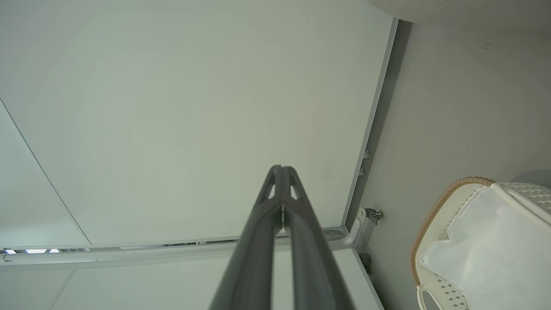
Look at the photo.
Q1. Farther one, pixel (364, 173) or pixel (83, 46)?
1) pixel (83, 46)
2) pixel (364, 173)
A1. 2

Q2. What depth would a depth sensor at the camera report for pixel (301, 97)?
1) 15.0 in
2) 27.2 in
A2. 2

Q3. camera to pixel (285, 150) distance pls
1) 44.7 in
2) 30.9 in
3) 64.5 in
A3. 2

Q4. How do pixel (402, 151) and pixel (244, 41) compare, which is closer to the camera?
1) pixel (402, 151)
2) pixel (244, 41)
A4. 2

